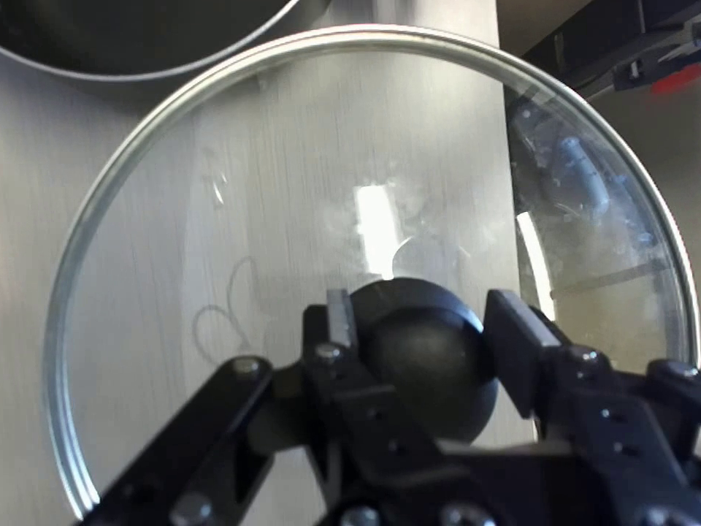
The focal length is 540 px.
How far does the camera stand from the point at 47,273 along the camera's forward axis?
1.231 ft

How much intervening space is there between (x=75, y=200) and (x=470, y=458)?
0.361 metres

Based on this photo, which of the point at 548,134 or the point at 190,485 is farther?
the point at 548,134

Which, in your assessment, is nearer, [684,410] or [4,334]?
[684,410]

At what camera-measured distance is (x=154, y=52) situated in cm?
36.1

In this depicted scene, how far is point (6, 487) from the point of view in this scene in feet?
1.244

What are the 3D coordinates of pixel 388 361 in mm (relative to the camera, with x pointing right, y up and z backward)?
(11, -29, -160)

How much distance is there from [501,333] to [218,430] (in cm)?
9.0

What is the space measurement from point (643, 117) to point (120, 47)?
126.4 cm

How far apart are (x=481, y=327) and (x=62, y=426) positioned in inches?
6.39

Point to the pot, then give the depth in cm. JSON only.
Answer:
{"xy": [144, 33], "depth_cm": 36.0}

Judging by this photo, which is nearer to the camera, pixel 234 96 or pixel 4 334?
pixel 234 96

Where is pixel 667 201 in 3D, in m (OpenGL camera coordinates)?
(0.744, 0.145, -1.307)

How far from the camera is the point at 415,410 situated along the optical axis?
15.8cm

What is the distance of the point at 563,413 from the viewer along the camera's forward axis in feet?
0.350

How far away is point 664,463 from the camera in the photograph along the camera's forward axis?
0.289 ft

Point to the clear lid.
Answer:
(290, 183)

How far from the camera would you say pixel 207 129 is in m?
0.221

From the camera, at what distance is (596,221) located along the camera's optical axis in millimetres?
229
